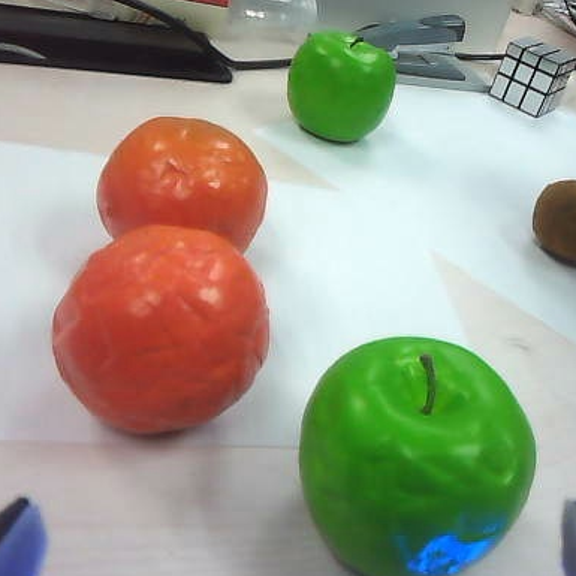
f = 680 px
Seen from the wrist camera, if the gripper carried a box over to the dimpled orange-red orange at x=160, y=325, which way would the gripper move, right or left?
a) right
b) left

b

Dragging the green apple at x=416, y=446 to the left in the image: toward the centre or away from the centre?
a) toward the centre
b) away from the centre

a

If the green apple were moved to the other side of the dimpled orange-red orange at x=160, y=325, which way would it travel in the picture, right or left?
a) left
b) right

a

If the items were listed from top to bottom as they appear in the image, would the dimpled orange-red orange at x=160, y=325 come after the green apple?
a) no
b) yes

a

